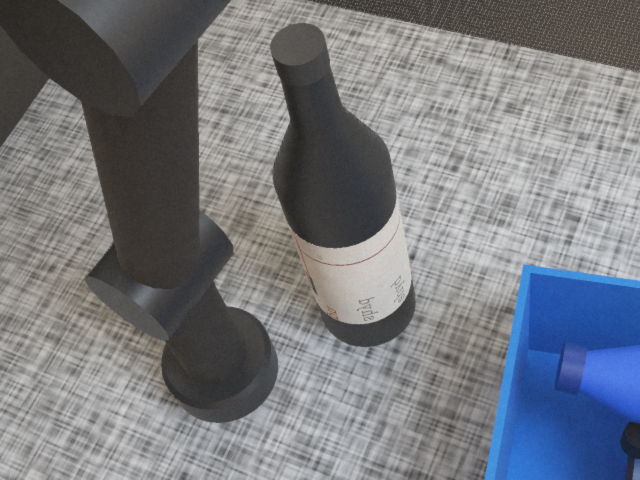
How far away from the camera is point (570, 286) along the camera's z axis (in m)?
0.64

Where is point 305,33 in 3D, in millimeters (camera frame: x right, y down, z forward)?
(-8, -111, 531)

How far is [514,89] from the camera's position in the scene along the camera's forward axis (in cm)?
86.7

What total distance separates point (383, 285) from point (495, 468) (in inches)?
6.46

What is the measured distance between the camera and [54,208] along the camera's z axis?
0.88 meters

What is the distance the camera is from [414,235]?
0.81m

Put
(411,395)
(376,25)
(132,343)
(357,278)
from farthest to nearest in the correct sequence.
(376,25) → (132,343) → (411,395) → (357,278)

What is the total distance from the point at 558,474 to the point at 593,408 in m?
0.06

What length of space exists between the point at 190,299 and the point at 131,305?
3.6cm

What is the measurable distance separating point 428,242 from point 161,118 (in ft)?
1.42

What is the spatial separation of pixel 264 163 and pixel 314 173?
288 millimetres

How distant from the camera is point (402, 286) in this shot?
71.7 cm

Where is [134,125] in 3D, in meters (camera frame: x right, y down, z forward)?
(-0.075, -0.046, 0.398)

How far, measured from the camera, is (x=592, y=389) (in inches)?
23.08

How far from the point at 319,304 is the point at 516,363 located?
0.17 meters

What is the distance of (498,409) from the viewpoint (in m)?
0.59

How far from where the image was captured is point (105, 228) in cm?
86.3

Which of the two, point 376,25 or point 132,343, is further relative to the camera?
point 376,25

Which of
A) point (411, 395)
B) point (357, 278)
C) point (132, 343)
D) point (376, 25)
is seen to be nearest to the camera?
point (357, 278)

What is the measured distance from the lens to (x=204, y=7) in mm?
340

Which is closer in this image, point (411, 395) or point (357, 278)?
point (357, 278)

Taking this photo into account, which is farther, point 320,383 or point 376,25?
point 376,25

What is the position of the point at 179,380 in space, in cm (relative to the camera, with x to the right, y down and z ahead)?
(-10.4, 10.4, 73.5)
